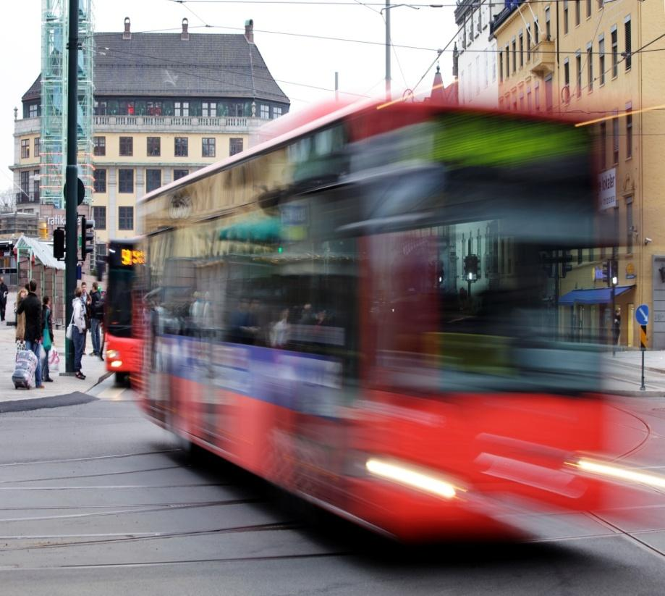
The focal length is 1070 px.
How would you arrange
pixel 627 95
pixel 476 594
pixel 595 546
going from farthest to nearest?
1. pixel 627 95
2. pixel 595 546
3. pixel 476 594

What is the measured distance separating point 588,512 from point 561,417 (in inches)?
27.0

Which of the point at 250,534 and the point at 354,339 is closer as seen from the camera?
the point at 354,339

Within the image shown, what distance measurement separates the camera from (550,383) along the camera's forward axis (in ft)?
19.9

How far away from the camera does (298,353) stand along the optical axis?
6.85 metres

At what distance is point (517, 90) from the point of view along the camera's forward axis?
8656 millimetres

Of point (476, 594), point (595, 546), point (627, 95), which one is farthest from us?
point (627, 95)

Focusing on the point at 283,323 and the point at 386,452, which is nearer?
the point at 386,452

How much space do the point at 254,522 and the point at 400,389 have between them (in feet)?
7.52

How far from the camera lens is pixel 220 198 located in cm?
853

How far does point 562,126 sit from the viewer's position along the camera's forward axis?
6430 mm

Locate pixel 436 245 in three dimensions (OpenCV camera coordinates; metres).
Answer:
(0.57, -0.28, 5.81)

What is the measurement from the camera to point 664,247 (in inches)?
273

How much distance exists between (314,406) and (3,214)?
75584 millimetres

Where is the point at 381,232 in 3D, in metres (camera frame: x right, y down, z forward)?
(0.27, -0.36, 5.86)

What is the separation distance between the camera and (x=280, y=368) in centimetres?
717

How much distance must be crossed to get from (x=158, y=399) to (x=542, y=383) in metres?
5.38

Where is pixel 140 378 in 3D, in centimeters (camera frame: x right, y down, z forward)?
(-204, 86, 1141)

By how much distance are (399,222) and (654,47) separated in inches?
1525

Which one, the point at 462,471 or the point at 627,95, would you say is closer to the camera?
the point at 462,471

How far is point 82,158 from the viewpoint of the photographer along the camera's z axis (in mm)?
63125

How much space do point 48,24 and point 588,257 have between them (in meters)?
56.0

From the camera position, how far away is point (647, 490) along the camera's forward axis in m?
8.91
